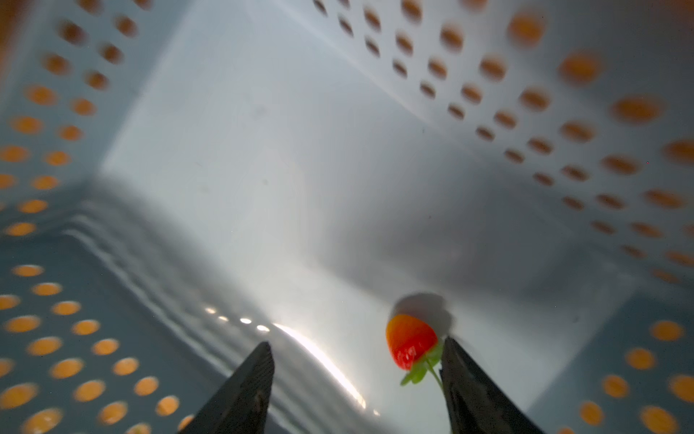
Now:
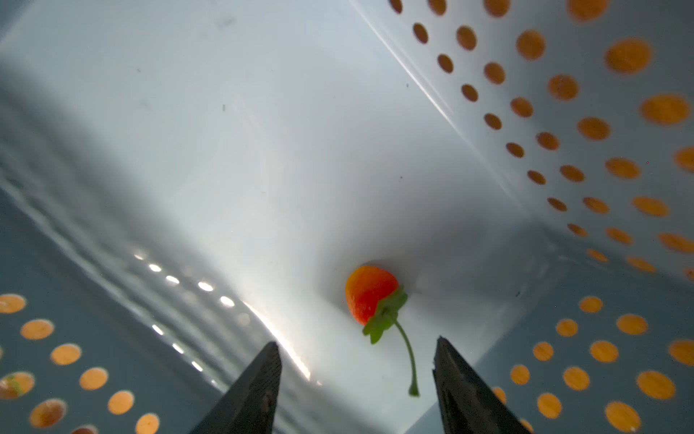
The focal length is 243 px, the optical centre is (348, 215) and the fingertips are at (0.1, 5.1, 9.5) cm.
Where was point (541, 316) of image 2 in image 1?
[607, 343]
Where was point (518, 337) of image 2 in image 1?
[583, 369]
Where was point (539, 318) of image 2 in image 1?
[605, 346]
